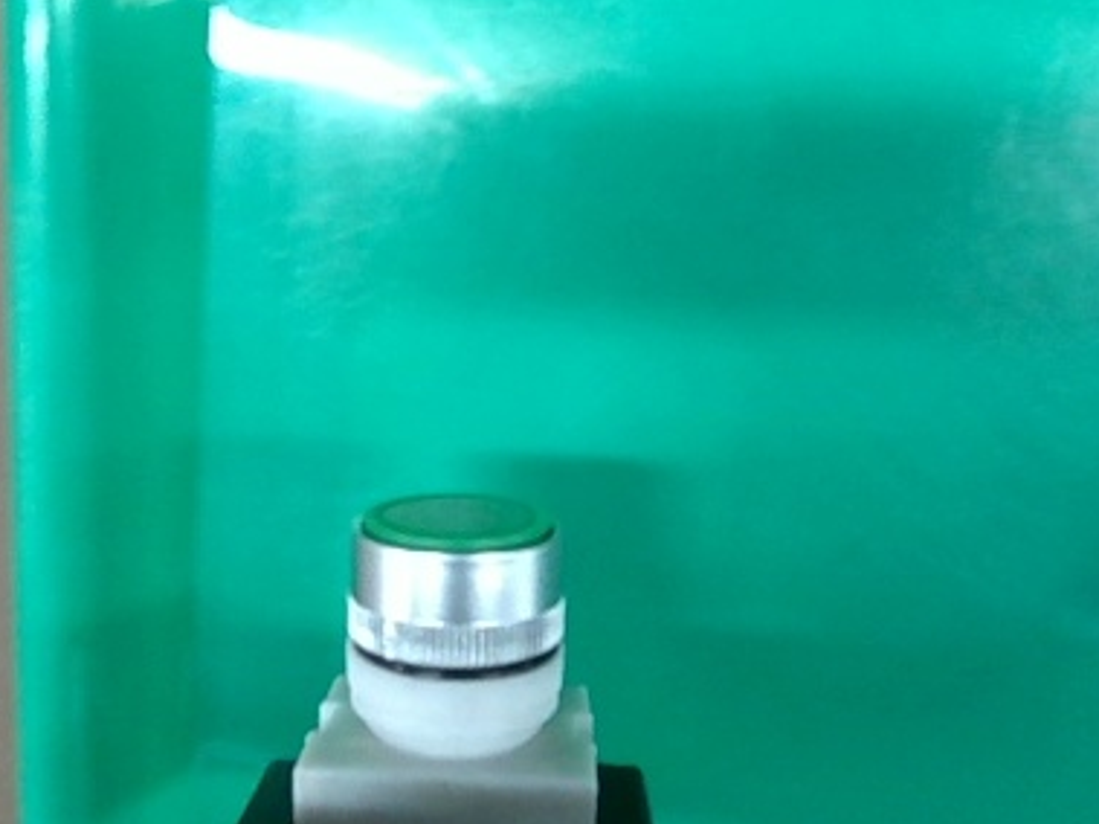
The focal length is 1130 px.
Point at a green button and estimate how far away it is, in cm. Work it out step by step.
Location: (459, 523)
Endpoints: (361, 525), (555, 525)
Span in pixels = 555 − 361 = 194 px
Physical span ≈ 2.4 cm
Depth = focal length × physical span / span in pixels = 1130 × 2.4 / 194 = 14.0 cm
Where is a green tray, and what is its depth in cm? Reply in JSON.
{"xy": [865, 175], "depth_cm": 16.9}
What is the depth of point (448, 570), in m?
0.133
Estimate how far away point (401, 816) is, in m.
0.135
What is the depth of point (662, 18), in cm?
16.5
